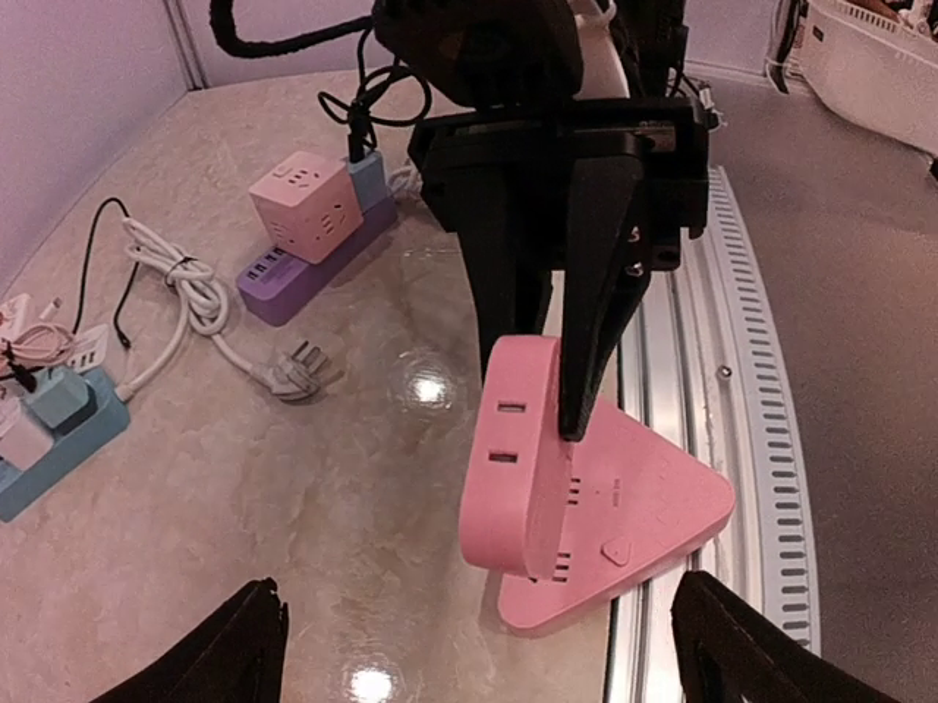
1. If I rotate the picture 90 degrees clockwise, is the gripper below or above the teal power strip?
below
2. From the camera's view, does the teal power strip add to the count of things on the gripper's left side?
yes
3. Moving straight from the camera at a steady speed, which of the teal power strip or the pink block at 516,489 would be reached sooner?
the pink block
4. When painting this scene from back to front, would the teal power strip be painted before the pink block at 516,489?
yes
